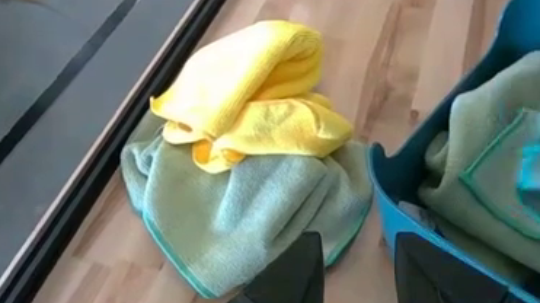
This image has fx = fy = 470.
lateral correction for the green towel at (227, 217): left
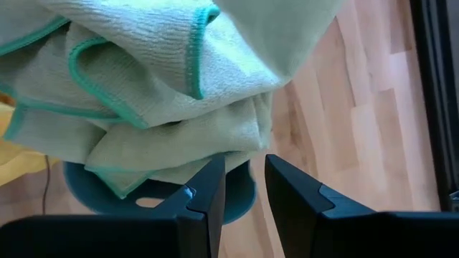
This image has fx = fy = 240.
lateral correction for the yellow towel at (23, 161): left
